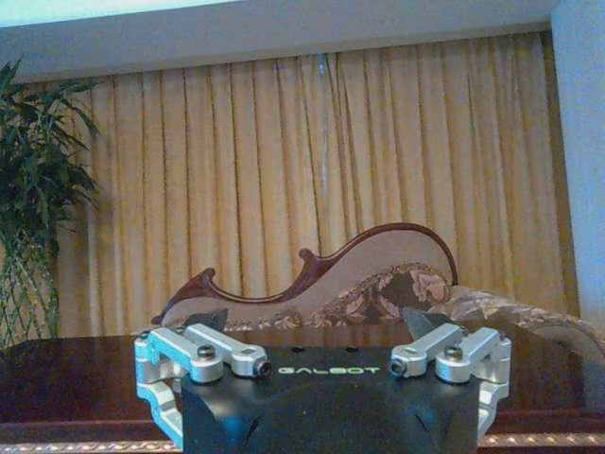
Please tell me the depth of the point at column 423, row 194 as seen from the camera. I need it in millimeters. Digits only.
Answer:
2580
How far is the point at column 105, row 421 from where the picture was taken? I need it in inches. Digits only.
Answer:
18.9
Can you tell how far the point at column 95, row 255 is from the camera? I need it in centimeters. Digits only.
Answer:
269.8
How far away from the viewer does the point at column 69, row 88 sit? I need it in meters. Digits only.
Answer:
2.122
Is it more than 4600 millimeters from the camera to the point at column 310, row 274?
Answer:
no
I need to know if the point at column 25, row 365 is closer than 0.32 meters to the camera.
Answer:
no
